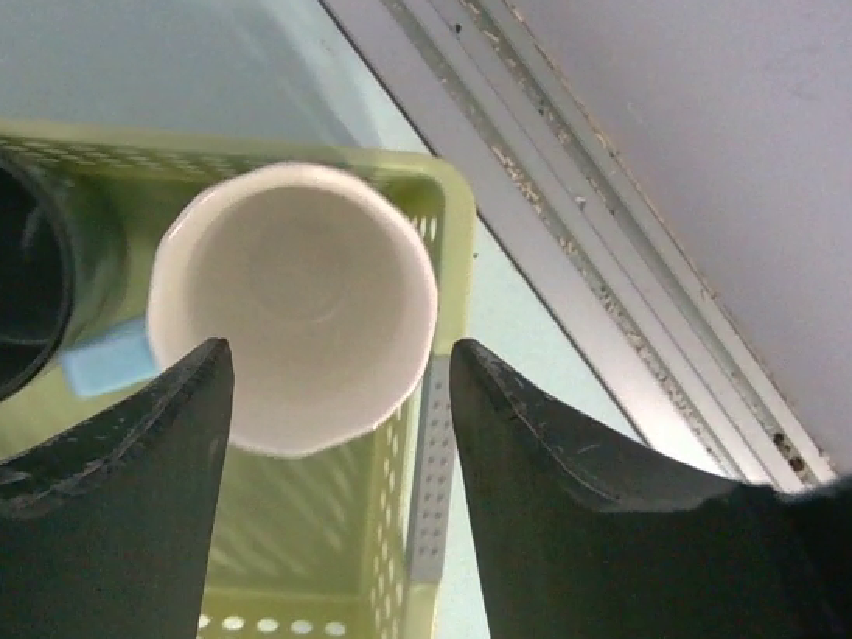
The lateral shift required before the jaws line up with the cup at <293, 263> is 2.1 cm to the left.
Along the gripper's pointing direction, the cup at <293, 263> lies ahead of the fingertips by 10.8 cm.
